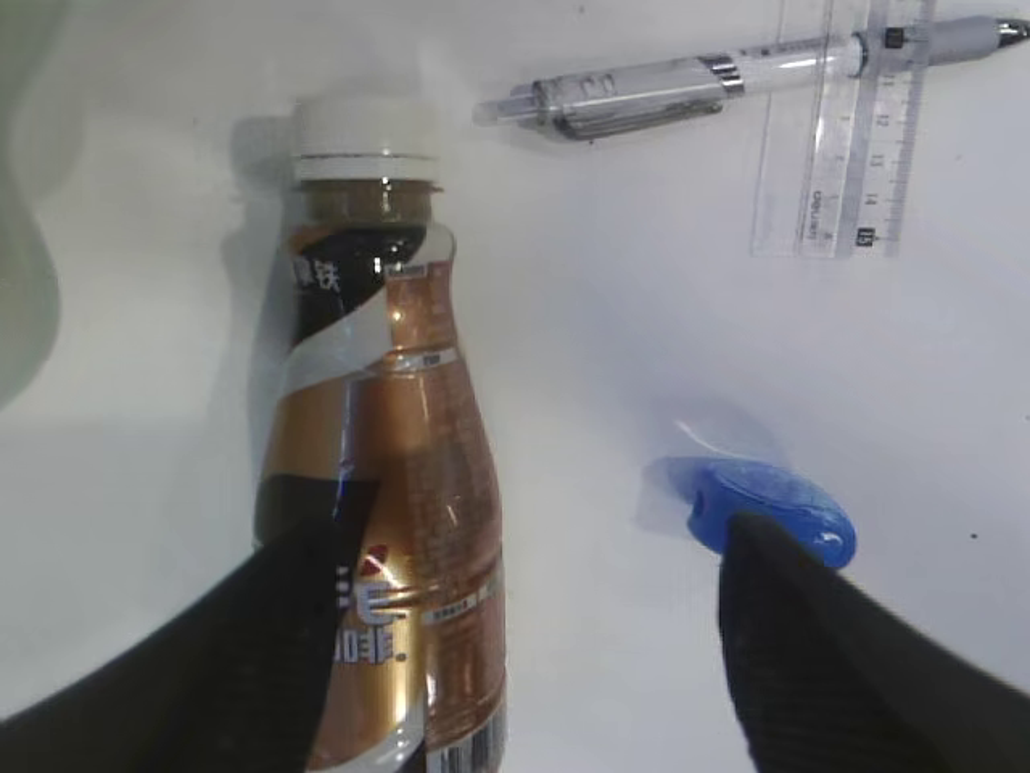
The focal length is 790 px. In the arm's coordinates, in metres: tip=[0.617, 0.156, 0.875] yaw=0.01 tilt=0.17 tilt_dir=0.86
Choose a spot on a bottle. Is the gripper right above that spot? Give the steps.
Bottle: pixel (395, 435)
Where the gripper would land: (486, 388)
Error right in the picture ≈ -0.023 m
Error up in the picture ≈ 0.004 m
Picture right, in the arm's axes = (cos(yaw), sin(yaw)) = (cos(0.01), sin(0.01)) = (1.000, 0.010)
Picture up, in the arm's axes = (-sin(yaw), cos(yaw)) = (-0.010, 1.000)
Move = error right × picture right + error up × picture up = -0.023 × (1.000, 0.010) + 0.004 × (-0.010, 1.000) = (-0.023, 0.004) m
New position = tip + move = (0.617, 0.156) + (-0.023, 0.004) = (0.594, 0.160) m
Distance to move = √((-0.023)² + 0.004²) = 0.023 m
Lined up (within 0.02 m)? 0.023 ≥ 0.02, so no
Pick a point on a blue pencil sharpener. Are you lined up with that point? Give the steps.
Blue pencil sharpener: pixel (773, 500)
Where the gripper would land: (486, 388)
Error right in the picture ≈ 0.072 m
Error up in the picture ≈ -0.024 m
Picture right, in the arm's axes = (cos(yaw), sin(yaw)) = (cos(0.01), sin(0.01)) = (1.000, 0.010)
Picture up, in the arm's axes = (-sin(yaw), cos(yaw)) = (-0.010, 1.000)
Move = error right × picture right + error up × picture up = 0.072 × (1.000, 0.010) + (-0.024) × (-0.010, 1.000) = (0.072, -0.023) m
New position = tip + move = (0.617, 0.156) + (0.072, -0.023) = (0.689, 0.133) m
Distance to move = √(0.072² + (-0.023)²) = 0.076 m
Lined up (within 0.02 m)? 0.076 ≥ 0.02, so no
